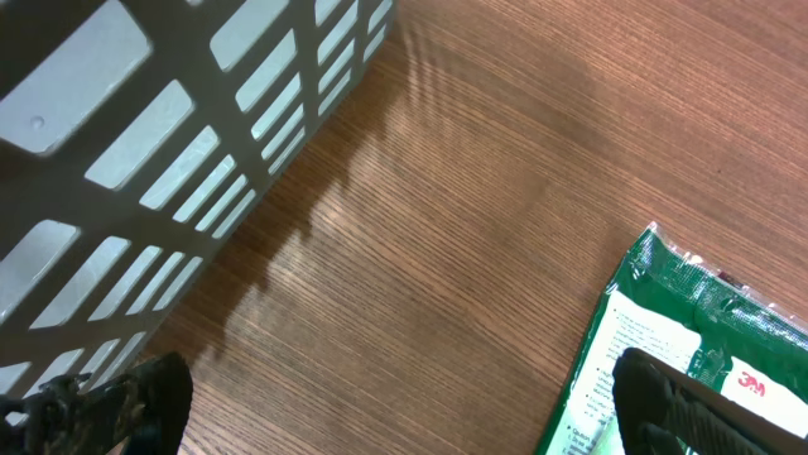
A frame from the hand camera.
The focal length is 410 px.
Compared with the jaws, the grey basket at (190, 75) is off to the left.
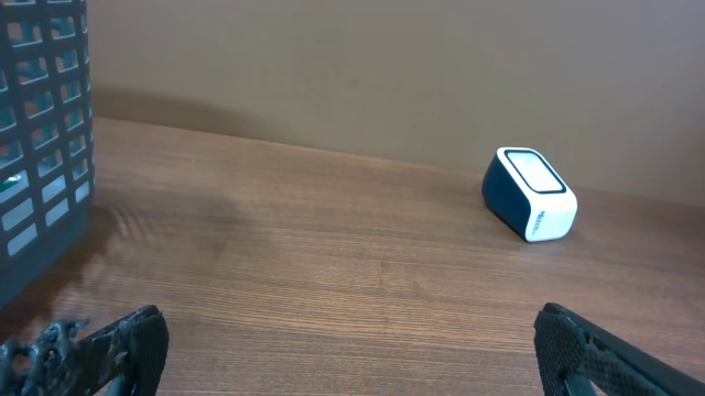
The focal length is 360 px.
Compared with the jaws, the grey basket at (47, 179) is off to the left.
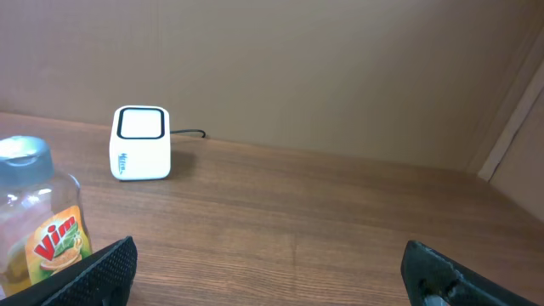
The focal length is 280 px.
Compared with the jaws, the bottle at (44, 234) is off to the left.
